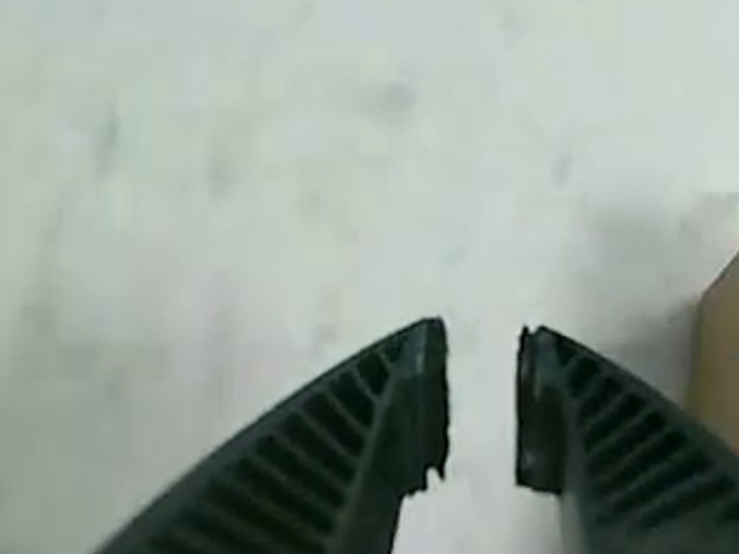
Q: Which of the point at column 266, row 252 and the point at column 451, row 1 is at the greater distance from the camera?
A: The point at column 451, row 1
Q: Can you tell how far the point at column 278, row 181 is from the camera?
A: 244 mm
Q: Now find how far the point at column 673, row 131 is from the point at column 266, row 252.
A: 109 mm
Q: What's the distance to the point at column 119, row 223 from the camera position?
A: 234 mm
